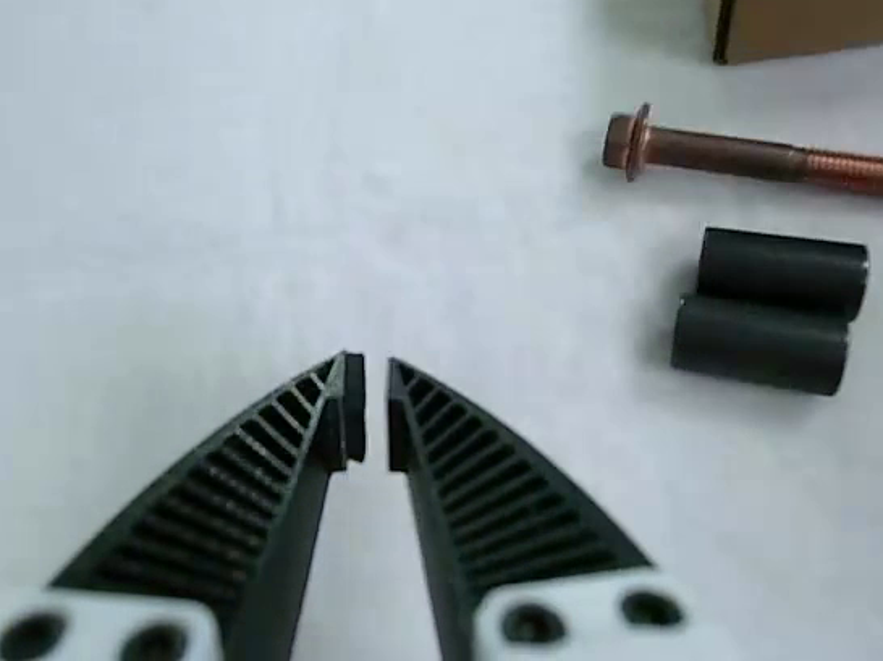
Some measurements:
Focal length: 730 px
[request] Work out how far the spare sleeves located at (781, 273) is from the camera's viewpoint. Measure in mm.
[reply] 160
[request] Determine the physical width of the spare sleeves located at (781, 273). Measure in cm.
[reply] 1.5
